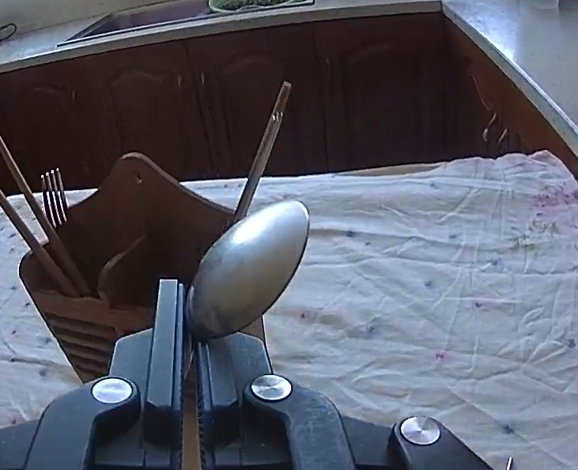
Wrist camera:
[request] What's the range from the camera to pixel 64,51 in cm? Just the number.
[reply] 127.5
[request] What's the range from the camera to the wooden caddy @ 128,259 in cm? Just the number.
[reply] 29.9
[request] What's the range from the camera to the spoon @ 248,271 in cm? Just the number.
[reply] 10.3
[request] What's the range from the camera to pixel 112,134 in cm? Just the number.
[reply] 144.1
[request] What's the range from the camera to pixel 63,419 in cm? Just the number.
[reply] 7.0
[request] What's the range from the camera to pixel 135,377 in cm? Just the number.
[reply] 8.8
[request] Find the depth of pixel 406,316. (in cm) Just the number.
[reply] 41.1
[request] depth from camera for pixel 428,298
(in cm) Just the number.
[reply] 42.2
